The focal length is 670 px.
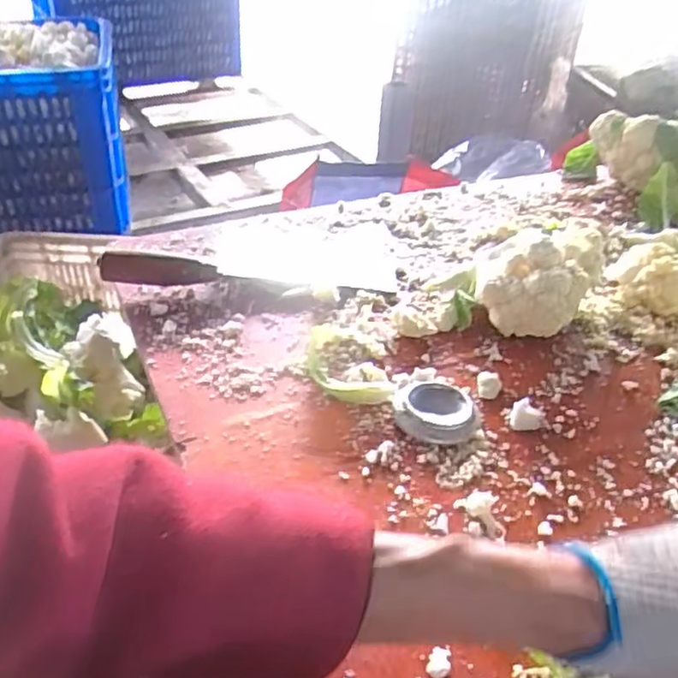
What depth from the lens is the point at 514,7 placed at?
1.384 m

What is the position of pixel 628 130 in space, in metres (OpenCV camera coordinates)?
(0.332, -0.239, 0.771)

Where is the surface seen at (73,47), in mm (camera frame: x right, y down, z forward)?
(-416, -457, 1055)

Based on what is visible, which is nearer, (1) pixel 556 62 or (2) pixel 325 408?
(2) pixel 325 408

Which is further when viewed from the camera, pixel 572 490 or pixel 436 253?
pixel 436 253

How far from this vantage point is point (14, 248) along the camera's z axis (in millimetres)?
868

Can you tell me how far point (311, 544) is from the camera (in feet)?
0.898

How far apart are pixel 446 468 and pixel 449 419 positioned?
0.040 metres

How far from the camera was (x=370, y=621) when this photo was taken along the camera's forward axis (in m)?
0.286

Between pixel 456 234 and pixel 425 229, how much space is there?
3.3 centimetres

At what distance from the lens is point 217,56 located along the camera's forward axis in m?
1.914

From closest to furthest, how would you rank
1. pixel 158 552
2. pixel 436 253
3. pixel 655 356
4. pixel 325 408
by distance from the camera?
pixel 158 552 → pixel 325 408 → pixel 655 356 → pixel 436 253

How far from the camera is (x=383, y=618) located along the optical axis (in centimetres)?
28.6

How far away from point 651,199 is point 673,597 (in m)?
0.573

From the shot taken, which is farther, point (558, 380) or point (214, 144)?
point (214, 144)

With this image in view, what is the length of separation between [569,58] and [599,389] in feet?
4.572

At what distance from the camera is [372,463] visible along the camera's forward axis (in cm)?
44.1

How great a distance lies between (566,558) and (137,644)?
0.178m

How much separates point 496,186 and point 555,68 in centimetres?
92.3

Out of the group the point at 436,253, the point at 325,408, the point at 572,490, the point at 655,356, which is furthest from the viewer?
the point at 436,253

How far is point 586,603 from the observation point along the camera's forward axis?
0.881ft

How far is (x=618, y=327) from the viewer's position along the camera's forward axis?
0.578 metres

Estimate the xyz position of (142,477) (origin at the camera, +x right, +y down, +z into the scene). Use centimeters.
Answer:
(-8.2, 5.8, 28.2)
